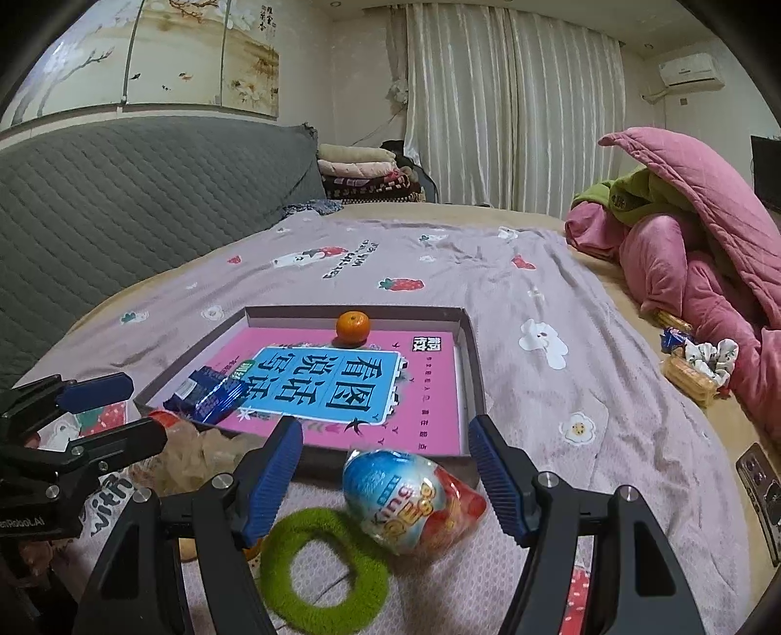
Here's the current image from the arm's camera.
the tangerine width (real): 38 mm
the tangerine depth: 326 mm
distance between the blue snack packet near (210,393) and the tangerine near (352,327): 166 mm
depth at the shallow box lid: 238 mm
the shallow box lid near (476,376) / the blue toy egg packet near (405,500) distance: 140 mm
